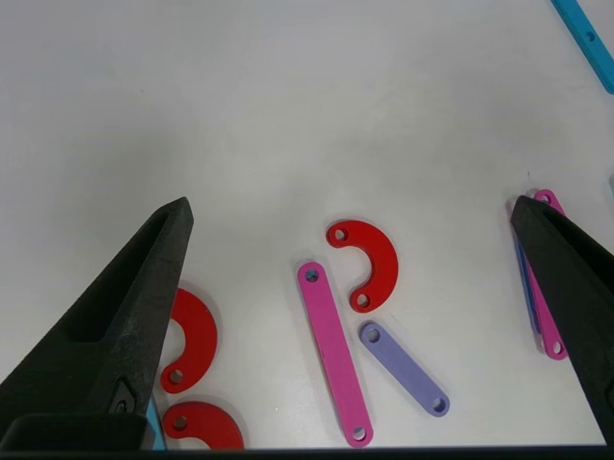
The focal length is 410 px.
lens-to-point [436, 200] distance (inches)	13
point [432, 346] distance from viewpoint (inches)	12
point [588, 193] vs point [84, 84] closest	point [84, 84]
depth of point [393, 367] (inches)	12
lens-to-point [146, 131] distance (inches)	12
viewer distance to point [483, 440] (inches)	12
